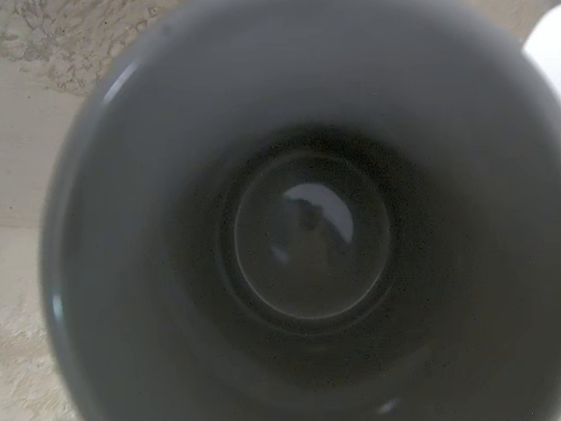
[request] How far into the scene is the surface at (96, 26), counting from the camera? (Unit: cm) Just the number.
[reply] 26
[request] For the surface at (46, 408) and the surface at (106, 15), which is farther from the camera?
[reply] surface at (106, 15)
[request] What's the depth of the surface at (68, 44) in this frame? (Unit: cm) Just the number.
[reply] 26
[request] What's the z-distance of the surface at (33, 108) from the camera? (Unit: cm) Just the number.
[reply] 25
[request] camera to the surface at (5, 307) distance pls
(Unit: cm) Just the number.
[reply] 23
[request] Would you say the surface at (116, 41) sits under 19 centimeters away from the camera? Reply YES or NO.
[reply] NO
